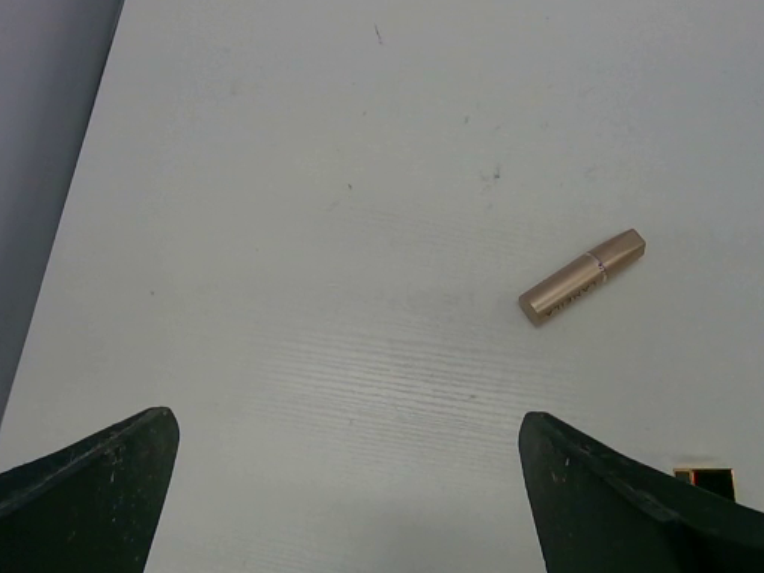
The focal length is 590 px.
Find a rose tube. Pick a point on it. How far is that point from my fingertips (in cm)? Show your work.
Where the fingertips would meet: at (347, 421), depth ≈ 14.9 cm
Rose tube: at (582, 277), depth ≈ 34.2 cm
Ahead = object depth - fingertip depth = 34.2 - 14.9 = 19.3 cm
Right of the fingertips ≈ 13.1 cm
Down from the fingertips ≈ -6.2 cm
Straight-line distance = sqrt(ahead^2 + right^2 + down^2) = sqrt(19.3^2 + 13.1^2 + (-6.2)^2) = 24.1 cm
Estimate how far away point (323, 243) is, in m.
0.379
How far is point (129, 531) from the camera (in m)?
0.122
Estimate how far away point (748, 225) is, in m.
0.356
